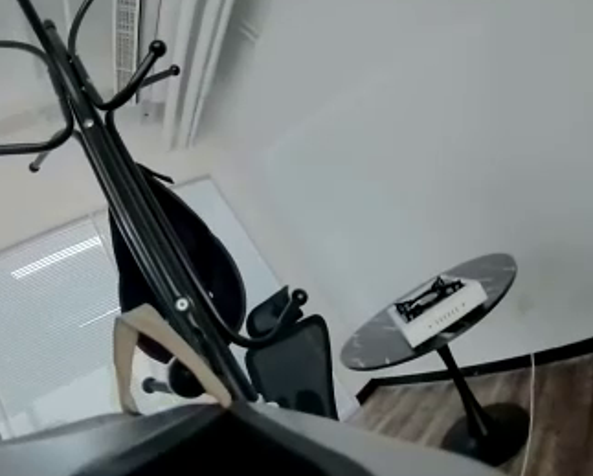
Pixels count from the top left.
How far is the spot at pixel (259, 181) from where the picture was taken in m? Digits only.

2.34

Give me the direct distance from the spot at pixel (283, 260) to the spot at pixel (259, 181). Report lengths in m. Digits only.

0.70

Tell me which of the spot at pixel (149, 122) and the spot at pixel (390, 236) is more distant from the lens.

spot at pixel (149, 122)

Measure the spot at pixel (190, 285) to the spot at pixel (390, 236), straight line. Report lengths in m. Digits only.

1.60

Who is nearer to the camera, the spot at pixel (382, 337) or the spot at pixel (283, 260)?

spot at pixel (382, 337)

The spot at pixel (52, 96) is how far from the camera in m? Digits only.

1.68

Camera distance of the spot at pixel (190, 285) in m? Digits only.

0.24

Kindly provide the distance between the spot at pixel (149, 122) and the spot at pixel (382, 337). Report lengths in m. Digits only.

2.67

